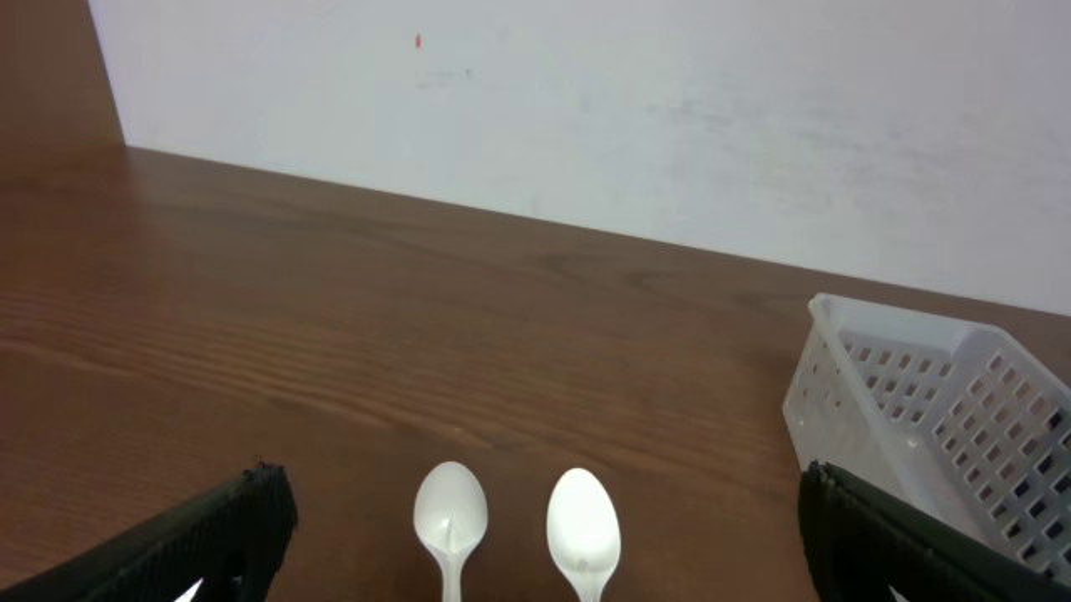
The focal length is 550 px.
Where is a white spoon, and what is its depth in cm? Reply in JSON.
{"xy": [452, 502], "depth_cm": 28.0}
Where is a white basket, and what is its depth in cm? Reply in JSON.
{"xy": [927, 403], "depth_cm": 37.9}
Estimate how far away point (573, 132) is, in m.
0.559
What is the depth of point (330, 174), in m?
0.622
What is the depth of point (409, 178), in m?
0.611
